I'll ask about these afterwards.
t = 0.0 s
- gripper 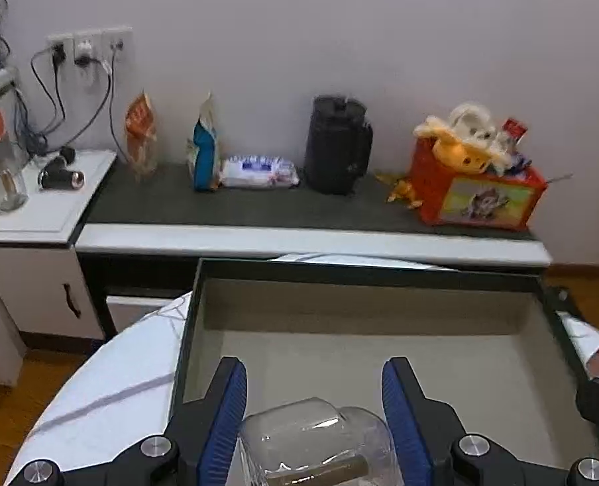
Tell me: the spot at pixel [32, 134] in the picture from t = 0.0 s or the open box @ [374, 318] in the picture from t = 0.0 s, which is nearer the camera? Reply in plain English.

Should be the open box @ [374, 318] in the picture from t = 0.0 s.

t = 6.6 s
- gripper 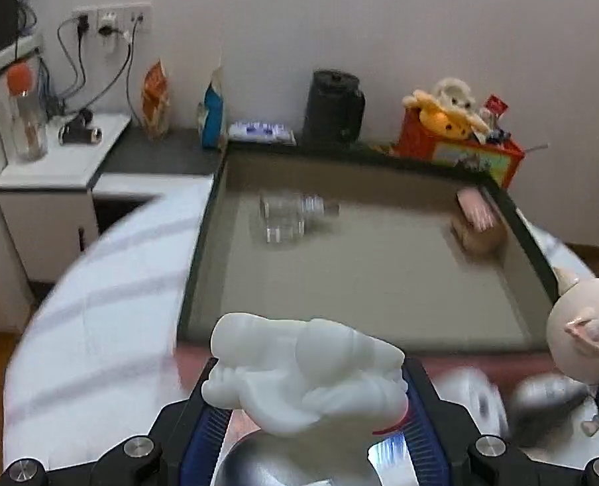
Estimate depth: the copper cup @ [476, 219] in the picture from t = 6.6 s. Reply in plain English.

Its depth is about 36.3 cm.

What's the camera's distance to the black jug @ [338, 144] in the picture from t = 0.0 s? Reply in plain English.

It's 95.3 cm away.

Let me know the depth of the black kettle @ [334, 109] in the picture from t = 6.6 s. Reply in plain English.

Estimated at 104.7 cm.

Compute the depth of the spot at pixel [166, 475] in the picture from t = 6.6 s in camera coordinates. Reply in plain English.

The camera is 7.0 cm from the spot at pixel [166, 475] in the picture from t = 6.6 s.

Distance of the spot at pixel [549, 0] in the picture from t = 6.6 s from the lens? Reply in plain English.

95.2 cm, roughly.

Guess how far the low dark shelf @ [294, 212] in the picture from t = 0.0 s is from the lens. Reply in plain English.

About 97.9 cm.

